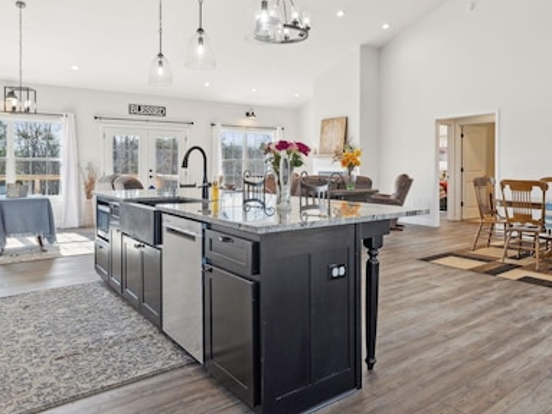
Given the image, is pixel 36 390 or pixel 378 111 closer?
pixel 36 390

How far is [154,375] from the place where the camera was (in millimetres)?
2625

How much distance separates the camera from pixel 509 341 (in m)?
2.98

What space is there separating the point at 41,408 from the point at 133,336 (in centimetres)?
88

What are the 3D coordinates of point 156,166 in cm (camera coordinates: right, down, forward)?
(-248, -87, 950)

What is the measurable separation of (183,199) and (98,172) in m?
5.83

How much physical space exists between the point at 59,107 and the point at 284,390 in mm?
7856

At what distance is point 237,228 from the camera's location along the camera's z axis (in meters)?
2.09

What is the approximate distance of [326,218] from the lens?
7.21ft

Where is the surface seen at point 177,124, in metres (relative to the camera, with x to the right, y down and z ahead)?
(-2.10, -1.79, 9.71)

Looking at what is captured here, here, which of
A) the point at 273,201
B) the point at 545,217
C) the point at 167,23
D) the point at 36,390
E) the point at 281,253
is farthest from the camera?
the point at 167,23

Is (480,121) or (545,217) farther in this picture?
(480,121)

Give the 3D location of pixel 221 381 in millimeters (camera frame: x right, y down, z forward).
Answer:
(-273, 876, 2395)

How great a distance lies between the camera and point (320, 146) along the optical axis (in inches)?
379

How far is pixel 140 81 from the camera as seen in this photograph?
8416mm

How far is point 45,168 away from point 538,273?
8.00 meters

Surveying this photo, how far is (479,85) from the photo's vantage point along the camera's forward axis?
735 cm

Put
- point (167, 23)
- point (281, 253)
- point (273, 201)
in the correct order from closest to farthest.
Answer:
point (281, 253) < point (273, 201) < point (167, 23)

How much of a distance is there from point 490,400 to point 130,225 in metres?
2.59

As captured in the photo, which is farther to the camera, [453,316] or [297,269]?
[453,316]

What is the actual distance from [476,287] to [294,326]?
2.77m

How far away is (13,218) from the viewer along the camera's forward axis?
593cm

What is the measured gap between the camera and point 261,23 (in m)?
3.02
